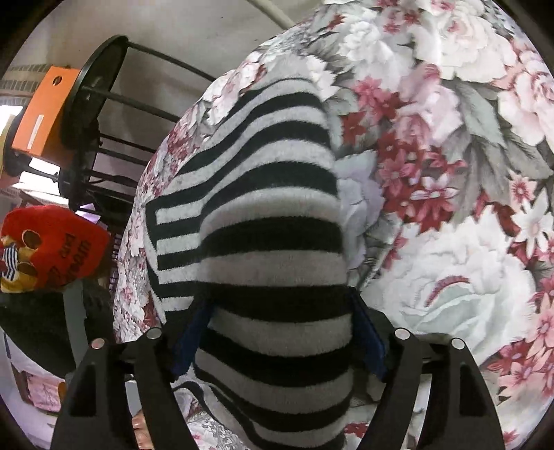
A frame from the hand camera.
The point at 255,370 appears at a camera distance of 8.3 centimetres.
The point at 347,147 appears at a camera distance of 10.7 centimetres.
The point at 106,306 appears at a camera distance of 18.5 centimetres.
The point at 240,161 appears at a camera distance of 12.6 centimetres.
